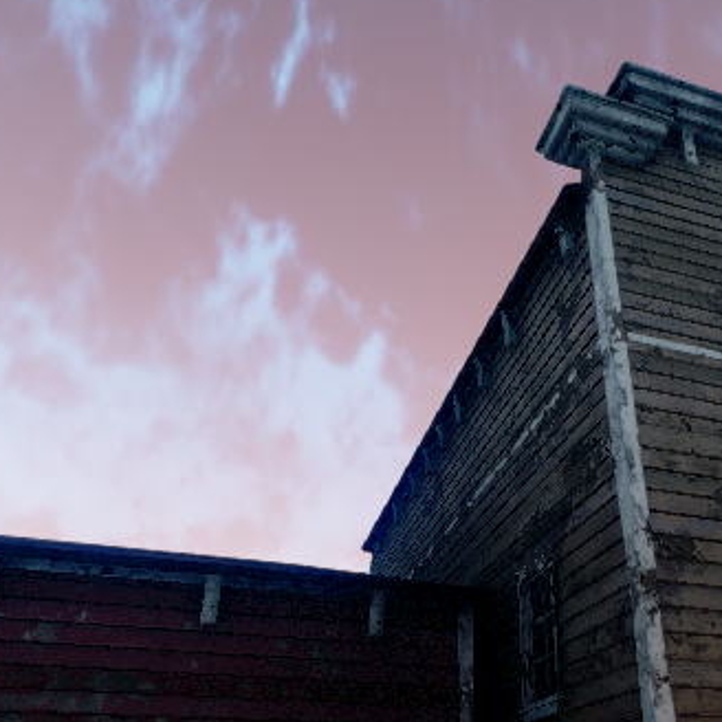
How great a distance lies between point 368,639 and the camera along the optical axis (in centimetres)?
752

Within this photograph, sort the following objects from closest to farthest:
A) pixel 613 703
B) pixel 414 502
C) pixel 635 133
pixel 613 703
pixel 635 133
pixel 414 502

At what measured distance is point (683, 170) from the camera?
338 inches

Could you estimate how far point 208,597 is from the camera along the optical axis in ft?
24.3

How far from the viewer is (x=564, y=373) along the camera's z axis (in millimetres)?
7737

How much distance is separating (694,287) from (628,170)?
5.61 ft

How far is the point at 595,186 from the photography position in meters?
7.99

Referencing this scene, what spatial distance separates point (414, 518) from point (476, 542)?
4.10m

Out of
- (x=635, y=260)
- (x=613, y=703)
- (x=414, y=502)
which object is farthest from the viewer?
(x=414, y=502)

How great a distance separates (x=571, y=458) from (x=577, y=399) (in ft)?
2.08

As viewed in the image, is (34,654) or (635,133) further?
(635,133)

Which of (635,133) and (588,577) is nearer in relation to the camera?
(588,577)

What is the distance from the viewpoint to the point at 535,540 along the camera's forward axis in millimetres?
7578

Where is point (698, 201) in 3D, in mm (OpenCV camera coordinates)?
(4053, -1887, 8348)

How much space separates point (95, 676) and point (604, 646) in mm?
4900

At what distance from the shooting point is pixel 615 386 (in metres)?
6.44

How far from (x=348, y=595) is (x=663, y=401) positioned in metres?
4.01

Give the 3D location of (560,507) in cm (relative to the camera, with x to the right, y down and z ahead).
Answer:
(213, 156, 716)

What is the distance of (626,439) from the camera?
20.0ft

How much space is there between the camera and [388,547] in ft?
51.8

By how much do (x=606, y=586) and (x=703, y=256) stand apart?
4.11m

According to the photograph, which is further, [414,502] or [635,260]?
[414,502]

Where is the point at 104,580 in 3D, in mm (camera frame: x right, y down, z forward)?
(-2615, 2297, 7448)
